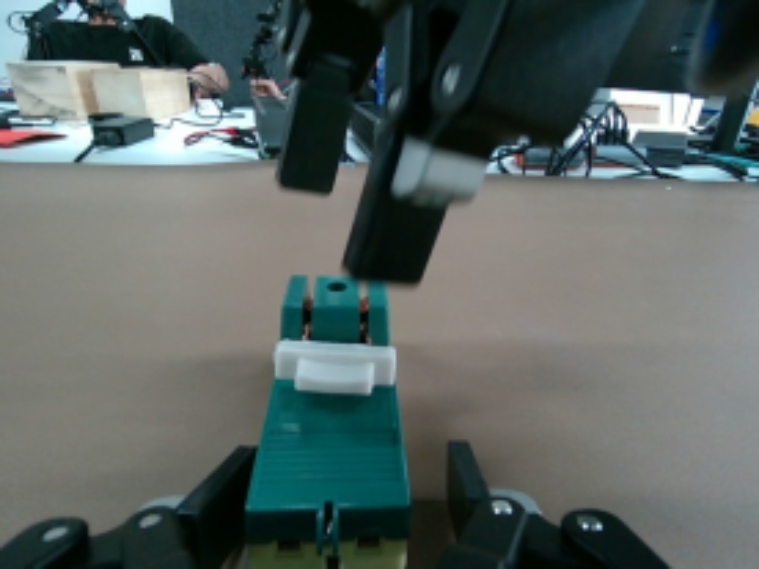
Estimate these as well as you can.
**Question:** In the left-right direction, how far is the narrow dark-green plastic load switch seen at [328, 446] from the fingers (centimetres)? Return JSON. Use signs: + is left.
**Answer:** {"left_cm": 0.5}

